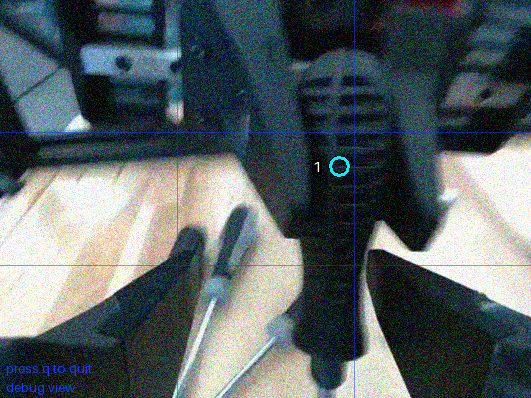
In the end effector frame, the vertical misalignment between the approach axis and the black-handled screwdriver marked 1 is 3.4 centimetres up.
